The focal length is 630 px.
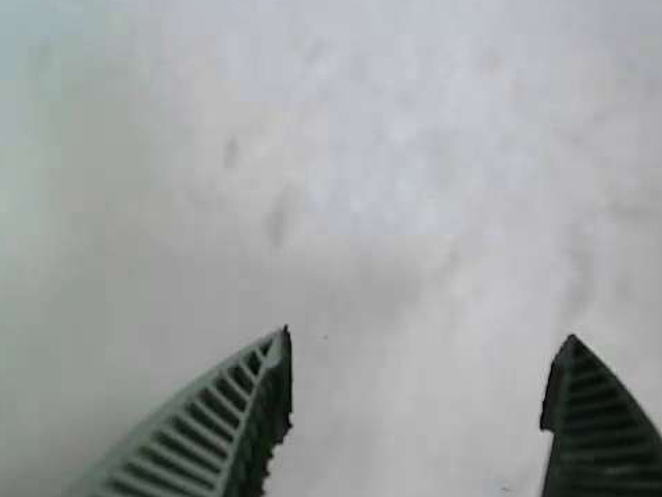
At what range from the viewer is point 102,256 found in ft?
0.618

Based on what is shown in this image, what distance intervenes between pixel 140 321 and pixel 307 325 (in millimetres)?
49

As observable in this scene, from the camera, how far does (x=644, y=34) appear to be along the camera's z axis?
0.187m

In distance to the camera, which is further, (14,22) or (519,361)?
(14,22)

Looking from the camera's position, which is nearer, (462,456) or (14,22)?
(462,456)

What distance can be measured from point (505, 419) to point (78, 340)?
121 mm

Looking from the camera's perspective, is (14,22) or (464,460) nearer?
(464,460)

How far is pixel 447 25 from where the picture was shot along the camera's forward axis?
0.196 m

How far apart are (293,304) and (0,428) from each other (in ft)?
0.292

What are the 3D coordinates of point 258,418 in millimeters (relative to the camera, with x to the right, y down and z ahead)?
(-12, 28, 105)

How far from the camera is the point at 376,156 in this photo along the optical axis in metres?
0.187

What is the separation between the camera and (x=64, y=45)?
0.689ft

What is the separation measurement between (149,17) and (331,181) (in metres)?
0.087

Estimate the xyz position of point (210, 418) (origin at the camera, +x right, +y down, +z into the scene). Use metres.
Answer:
(-0.019, 0.027, 0.099)

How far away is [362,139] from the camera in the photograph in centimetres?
18.9

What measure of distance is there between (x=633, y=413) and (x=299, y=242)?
10.6cm

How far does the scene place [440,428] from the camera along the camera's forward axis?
6.47 inches

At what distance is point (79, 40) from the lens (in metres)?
0.210

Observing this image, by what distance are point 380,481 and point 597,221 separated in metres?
0.091

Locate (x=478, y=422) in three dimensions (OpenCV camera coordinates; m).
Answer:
(0.038, 0.045, 0.164)

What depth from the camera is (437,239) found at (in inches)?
7.01
